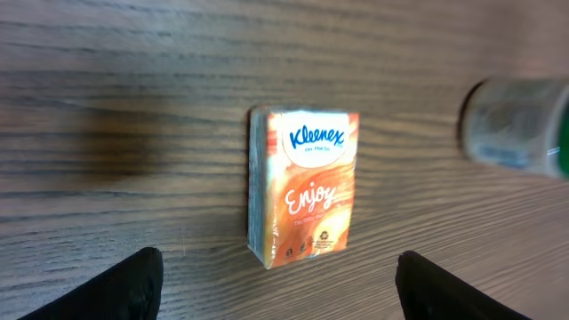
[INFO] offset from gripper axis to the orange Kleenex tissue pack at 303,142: right: 0.010 meters; up: 0.023 meters
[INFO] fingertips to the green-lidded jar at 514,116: 0.200 meters
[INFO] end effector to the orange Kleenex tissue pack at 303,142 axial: 0.051 meters
